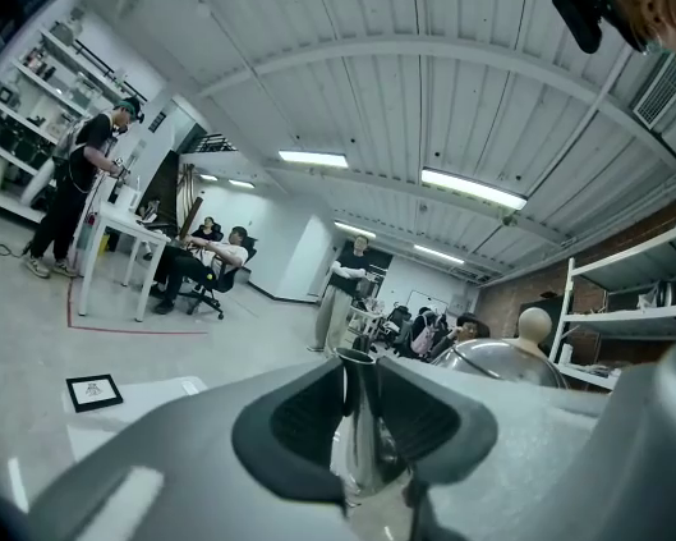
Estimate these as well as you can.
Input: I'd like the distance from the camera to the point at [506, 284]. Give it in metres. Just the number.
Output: 3.303
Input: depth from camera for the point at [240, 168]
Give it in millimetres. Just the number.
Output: 4780
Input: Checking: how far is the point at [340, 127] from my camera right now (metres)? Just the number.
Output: 2.193
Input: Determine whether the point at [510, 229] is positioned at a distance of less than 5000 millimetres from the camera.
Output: Yes.
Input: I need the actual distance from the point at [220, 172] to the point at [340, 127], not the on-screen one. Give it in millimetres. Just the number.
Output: 4884
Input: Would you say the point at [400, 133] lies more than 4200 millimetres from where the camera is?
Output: No.
